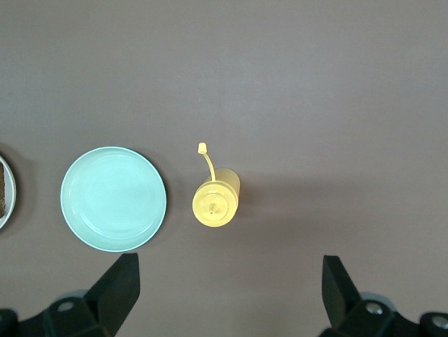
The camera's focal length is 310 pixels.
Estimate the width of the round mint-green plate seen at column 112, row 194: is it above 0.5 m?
nope
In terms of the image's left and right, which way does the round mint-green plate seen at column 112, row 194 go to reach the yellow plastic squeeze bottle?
right
